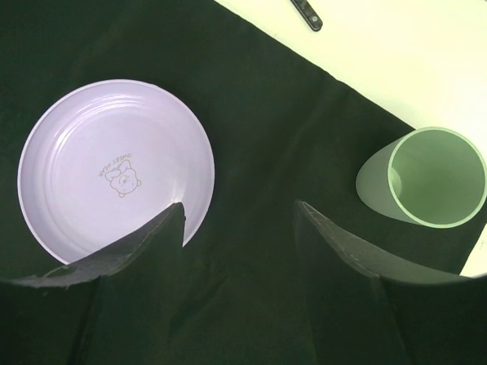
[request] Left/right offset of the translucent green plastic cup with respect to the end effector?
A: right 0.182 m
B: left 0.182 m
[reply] A: right 0.182 m
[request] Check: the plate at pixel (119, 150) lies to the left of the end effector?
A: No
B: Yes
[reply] B: Yes
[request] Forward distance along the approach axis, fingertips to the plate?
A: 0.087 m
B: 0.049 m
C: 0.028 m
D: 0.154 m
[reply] D: 0.154 m
